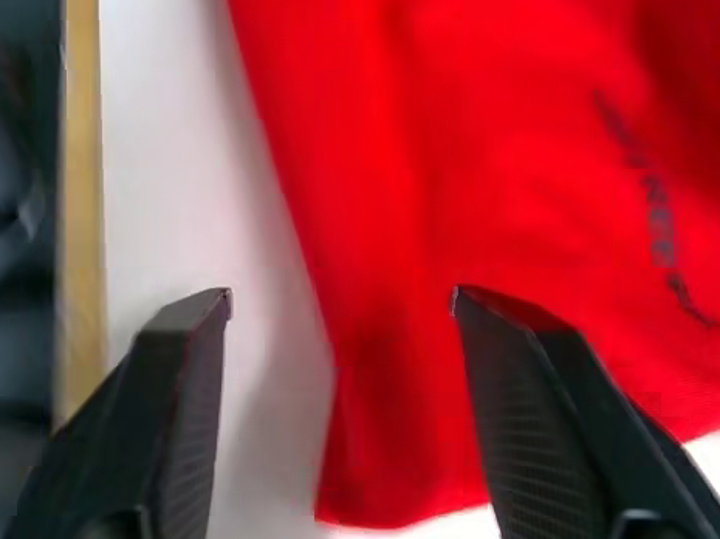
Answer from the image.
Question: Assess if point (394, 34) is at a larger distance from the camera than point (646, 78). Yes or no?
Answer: no

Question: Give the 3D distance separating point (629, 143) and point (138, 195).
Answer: 118 mm

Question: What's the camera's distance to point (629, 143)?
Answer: 154 mm

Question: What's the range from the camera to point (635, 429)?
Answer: 66 mm

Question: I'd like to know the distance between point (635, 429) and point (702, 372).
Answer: 83 mm

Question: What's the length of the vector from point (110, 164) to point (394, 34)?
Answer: 71 mm

